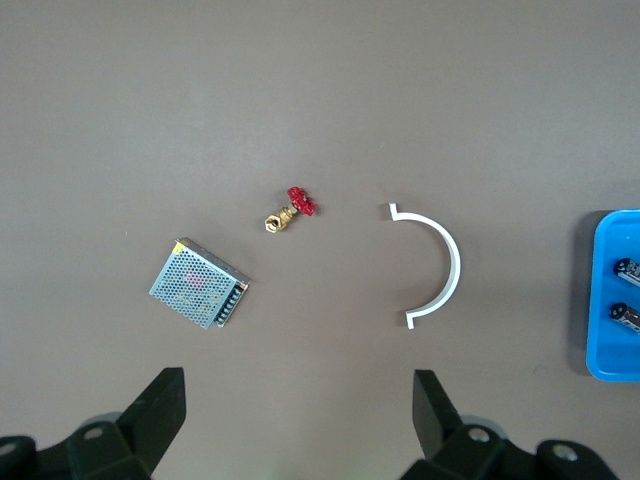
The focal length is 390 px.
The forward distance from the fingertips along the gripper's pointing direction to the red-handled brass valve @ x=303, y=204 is 415 mm.
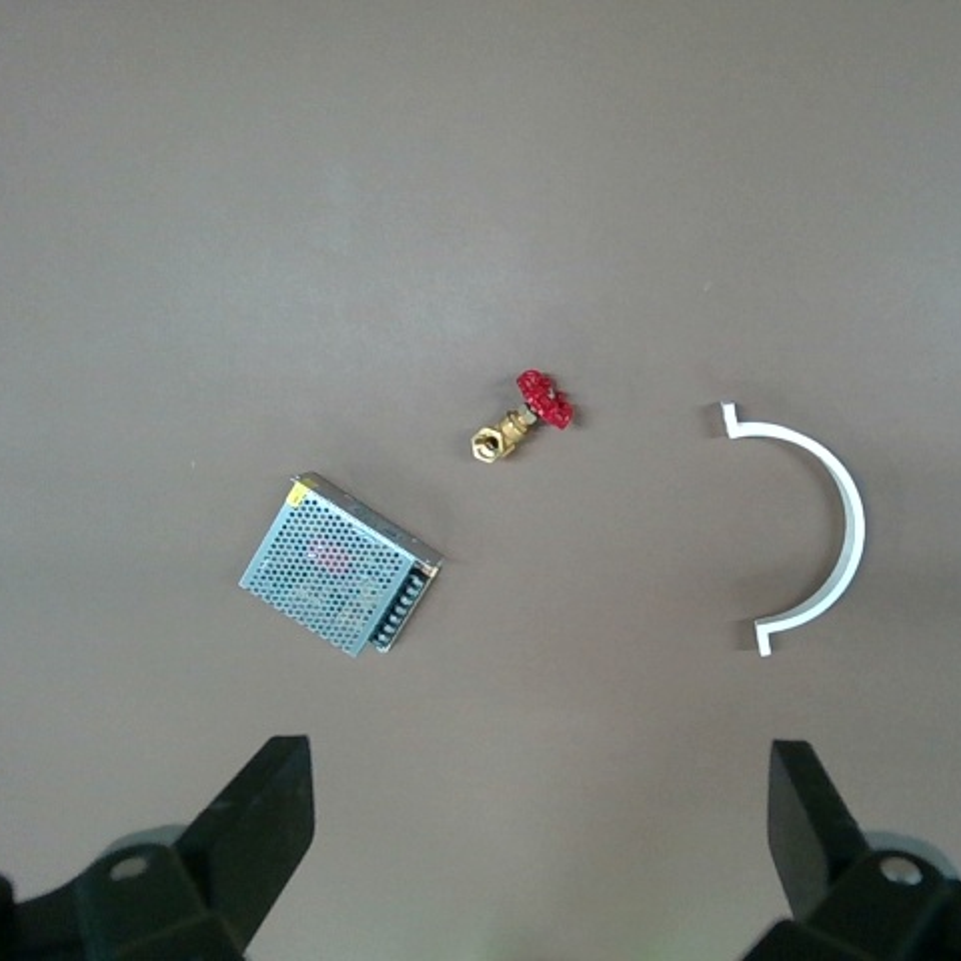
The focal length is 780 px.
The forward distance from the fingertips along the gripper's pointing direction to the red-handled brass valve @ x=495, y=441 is 439 mm.
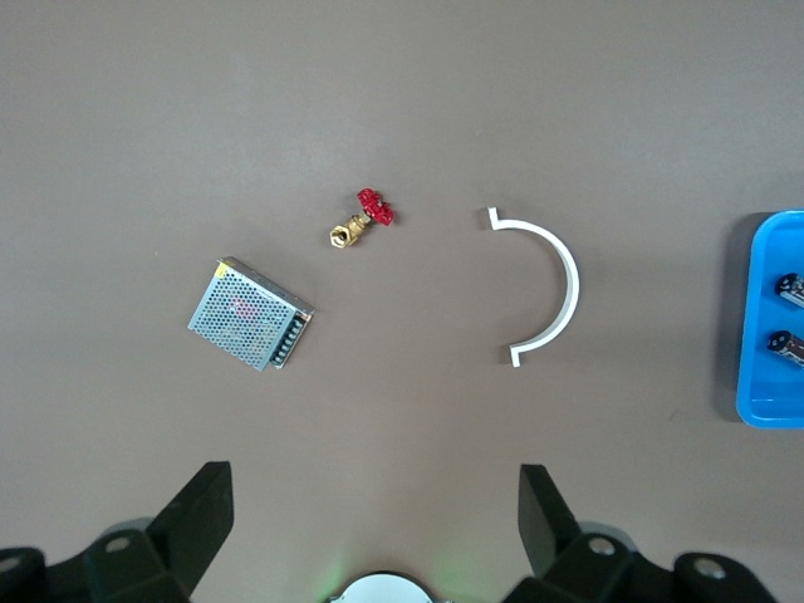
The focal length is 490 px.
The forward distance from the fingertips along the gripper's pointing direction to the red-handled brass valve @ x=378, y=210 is 410 mm.
